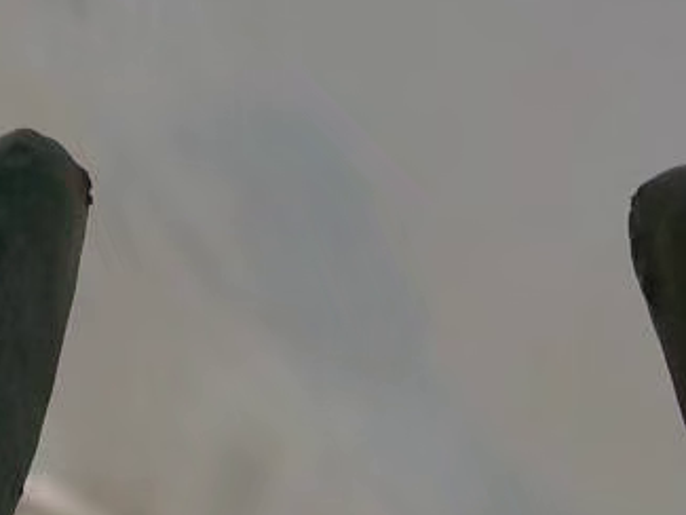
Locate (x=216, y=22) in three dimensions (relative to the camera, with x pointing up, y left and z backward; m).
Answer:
(0.075, 0.041, -0.267)

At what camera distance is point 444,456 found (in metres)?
0.38

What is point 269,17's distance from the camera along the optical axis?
254 mm

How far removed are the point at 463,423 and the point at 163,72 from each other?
179 mm

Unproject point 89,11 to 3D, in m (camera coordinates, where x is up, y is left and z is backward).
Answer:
(0.089, 0.092, -0.298)

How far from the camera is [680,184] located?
0.10 m

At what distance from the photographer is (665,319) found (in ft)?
0.32

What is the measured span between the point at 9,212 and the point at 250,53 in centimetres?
20.1

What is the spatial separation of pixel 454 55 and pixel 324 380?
20.4 cm

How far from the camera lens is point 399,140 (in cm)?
26.0

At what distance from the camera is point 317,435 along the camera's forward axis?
1.448 ft

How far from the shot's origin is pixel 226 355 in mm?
432

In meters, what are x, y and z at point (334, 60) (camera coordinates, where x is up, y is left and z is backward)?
(0.059, 0.003, -0.252)

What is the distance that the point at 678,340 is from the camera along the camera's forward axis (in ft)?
0.31

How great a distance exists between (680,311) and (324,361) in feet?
0.97

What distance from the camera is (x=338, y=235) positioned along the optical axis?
310 mm
